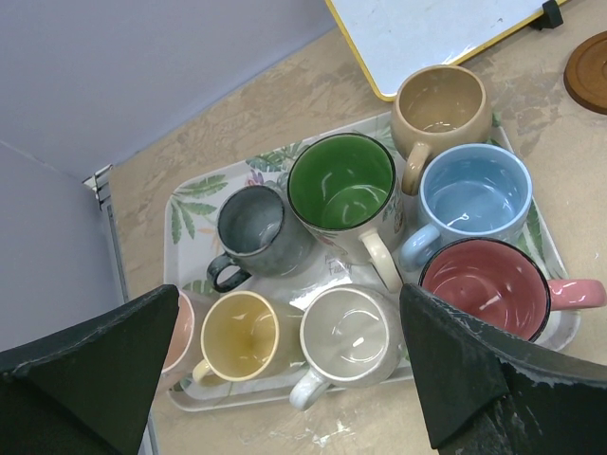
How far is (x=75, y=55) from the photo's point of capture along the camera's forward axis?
1.588 feet

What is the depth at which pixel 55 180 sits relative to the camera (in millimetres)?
593

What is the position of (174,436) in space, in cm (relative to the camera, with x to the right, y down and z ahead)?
(-15.8, 24.2, 43.0)

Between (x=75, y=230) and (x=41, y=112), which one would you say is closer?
(x=41, y=112)

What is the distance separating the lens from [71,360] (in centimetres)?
8.0

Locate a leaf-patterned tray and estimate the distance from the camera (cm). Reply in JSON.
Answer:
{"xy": [190, 203], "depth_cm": 53.9}

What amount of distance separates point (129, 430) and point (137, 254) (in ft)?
1.597

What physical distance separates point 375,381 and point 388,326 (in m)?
0.056

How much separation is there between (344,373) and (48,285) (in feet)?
1.300

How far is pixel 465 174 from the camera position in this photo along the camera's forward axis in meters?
0.381

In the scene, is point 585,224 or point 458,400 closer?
point 458,400

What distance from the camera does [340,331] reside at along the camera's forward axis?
39.7cm

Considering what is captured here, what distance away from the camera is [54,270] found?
1.628 feet

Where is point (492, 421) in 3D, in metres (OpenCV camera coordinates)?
(0.038, 0.040, 0.076)

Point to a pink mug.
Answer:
[181,327]

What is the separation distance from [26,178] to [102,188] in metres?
0.116

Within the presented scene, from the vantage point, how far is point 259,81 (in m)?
0.585

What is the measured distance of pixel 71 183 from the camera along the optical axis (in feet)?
2.050

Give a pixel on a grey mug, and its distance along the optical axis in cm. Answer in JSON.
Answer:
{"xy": [257, 227], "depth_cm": 44.6}

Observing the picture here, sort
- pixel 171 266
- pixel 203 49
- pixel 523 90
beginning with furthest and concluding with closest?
pixel 203 49, pixel 171 266, pixel 523 90
